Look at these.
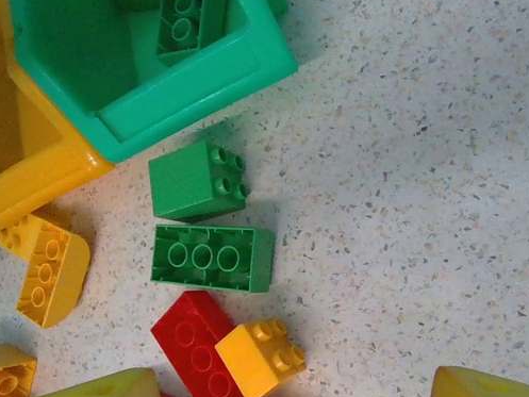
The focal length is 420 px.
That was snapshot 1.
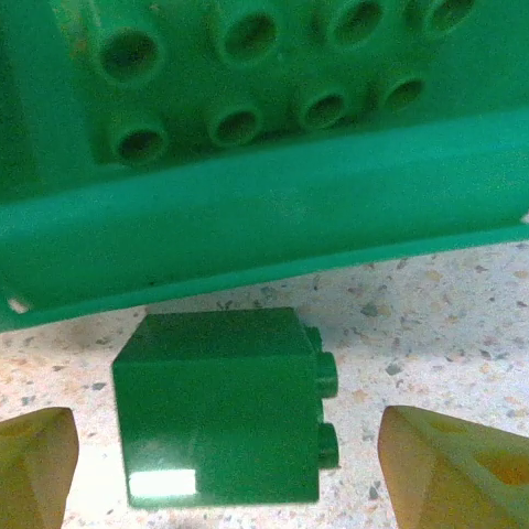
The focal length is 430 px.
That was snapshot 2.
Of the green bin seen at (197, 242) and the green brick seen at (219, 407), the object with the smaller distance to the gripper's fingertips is the green brick.
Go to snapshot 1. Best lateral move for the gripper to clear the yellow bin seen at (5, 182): right.
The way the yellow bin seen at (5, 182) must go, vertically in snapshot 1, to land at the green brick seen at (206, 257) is down.
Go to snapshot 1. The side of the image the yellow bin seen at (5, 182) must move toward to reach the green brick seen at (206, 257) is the right.
